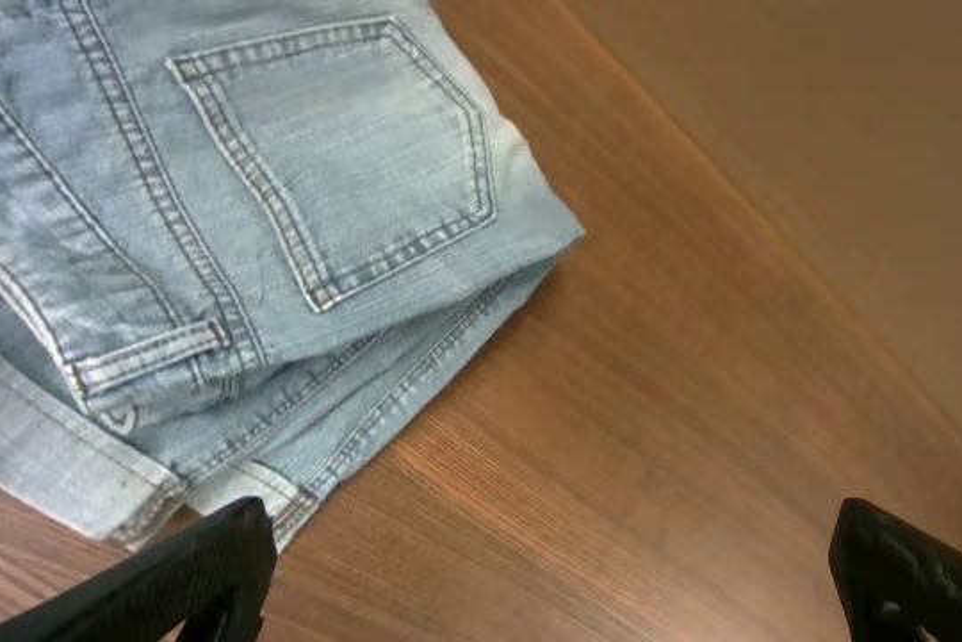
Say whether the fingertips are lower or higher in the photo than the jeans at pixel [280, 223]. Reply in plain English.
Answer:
In the photo, the fingertips appear lower than the jeans at pixel [280, 223].
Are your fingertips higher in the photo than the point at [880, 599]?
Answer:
Yes.
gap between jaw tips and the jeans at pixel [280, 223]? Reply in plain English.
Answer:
Measured from the fingertips, the jeans at pixel [280, 223] is 22.3 centimeters away.
